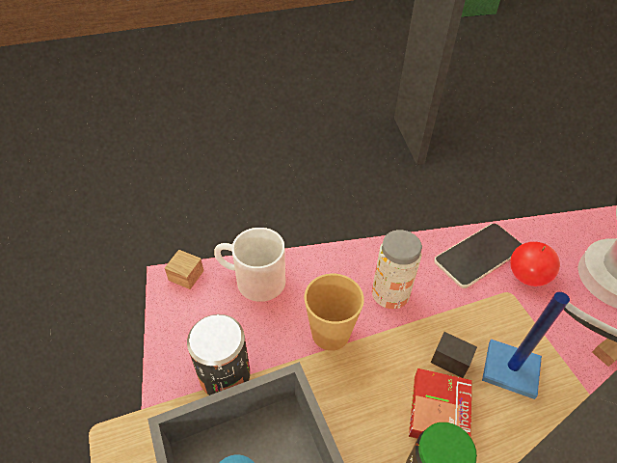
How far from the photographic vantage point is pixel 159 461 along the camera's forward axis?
573 millimetres

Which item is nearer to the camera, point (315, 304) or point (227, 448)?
point (227, 448)

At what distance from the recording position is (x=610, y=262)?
809 mm

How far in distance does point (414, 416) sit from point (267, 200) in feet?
4.393

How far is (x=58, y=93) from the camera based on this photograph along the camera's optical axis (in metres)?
2.371

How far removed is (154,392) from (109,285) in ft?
3.411

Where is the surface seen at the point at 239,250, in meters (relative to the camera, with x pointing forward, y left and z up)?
(0.801, 0.111, -0.030)

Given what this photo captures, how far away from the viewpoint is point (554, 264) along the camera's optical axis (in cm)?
79.5

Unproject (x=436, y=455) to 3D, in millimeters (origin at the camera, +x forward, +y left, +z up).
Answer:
(556, -140, -246)

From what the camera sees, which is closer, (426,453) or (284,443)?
(426,453)

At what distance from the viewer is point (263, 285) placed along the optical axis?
30.52 inches

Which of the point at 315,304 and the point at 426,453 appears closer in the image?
the point at 426,453

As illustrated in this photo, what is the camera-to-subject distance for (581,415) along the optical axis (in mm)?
394

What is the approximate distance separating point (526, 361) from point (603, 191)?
1527 millimetres

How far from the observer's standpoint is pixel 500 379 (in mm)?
712

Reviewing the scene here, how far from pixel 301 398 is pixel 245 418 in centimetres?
8.5

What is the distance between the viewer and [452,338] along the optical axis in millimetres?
726
